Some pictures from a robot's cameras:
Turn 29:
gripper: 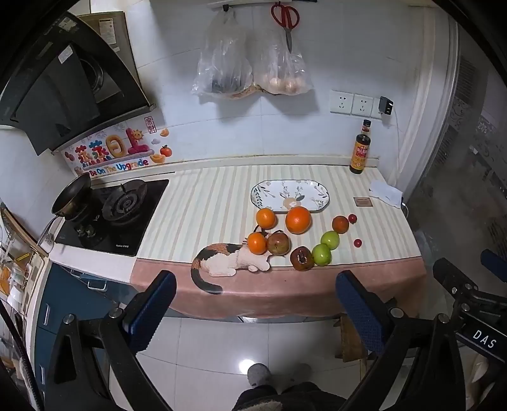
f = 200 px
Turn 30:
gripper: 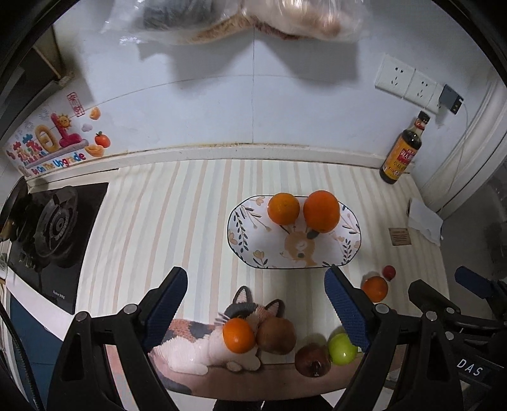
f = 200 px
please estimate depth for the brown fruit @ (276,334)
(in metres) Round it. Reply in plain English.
I'd estimate 0.25 m.
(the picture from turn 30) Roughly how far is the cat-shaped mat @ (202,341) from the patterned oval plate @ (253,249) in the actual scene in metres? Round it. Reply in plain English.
I get 0.20 m.
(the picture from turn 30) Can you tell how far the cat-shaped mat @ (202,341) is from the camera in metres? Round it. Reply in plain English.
Roughly 0.29 m from the viewpoint.
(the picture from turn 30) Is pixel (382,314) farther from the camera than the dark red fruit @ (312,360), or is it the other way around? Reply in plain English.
I think the dark red fruit @ (312,360).
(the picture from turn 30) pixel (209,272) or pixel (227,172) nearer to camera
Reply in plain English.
Pixel (209,272) sits closer.
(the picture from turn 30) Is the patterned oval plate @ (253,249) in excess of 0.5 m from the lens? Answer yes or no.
no
